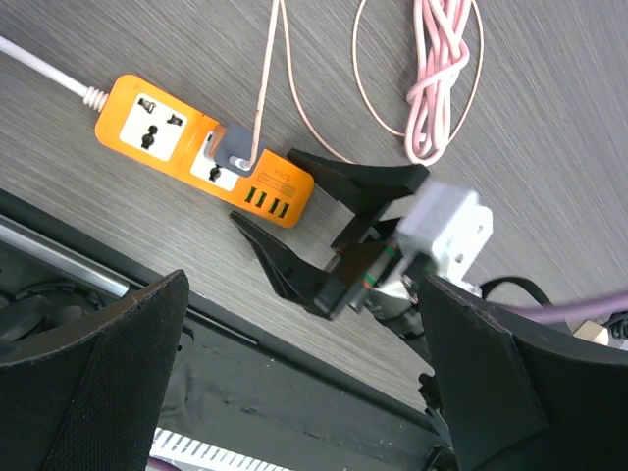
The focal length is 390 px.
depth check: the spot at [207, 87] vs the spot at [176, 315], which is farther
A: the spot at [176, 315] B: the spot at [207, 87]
B: the spot at [207, 87]

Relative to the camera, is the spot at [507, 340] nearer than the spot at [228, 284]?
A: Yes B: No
A: Yes

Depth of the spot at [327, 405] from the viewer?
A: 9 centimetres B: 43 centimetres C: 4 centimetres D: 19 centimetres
B: 43 centimetres

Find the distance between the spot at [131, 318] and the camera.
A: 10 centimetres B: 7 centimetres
A: 10 centimetres

